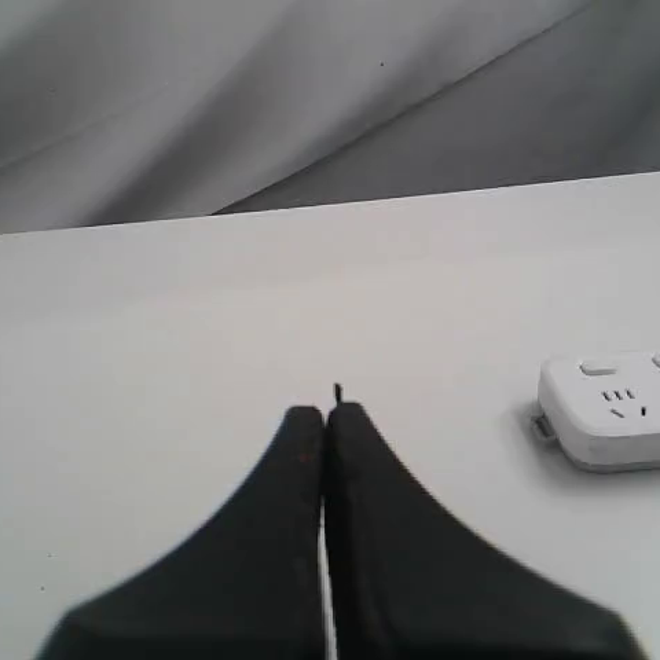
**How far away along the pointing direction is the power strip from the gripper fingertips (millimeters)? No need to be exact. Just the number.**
197

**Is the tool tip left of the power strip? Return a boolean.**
true

